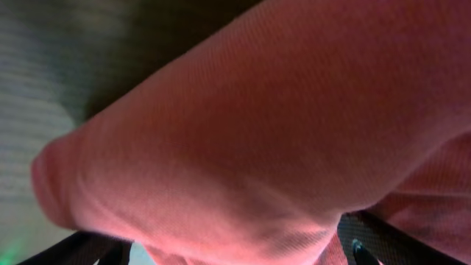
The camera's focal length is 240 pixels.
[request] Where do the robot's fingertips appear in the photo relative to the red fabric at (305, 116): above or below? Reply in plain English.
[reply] The robot's fingertips appear below the red fabric at (305, 116) in the photo.
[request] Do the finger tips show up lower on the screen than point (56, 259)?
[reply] No.
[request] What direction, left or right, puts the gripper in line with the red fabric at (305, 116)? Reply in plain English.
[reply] The red fabric at (305, 116) lies to the gripper's right.
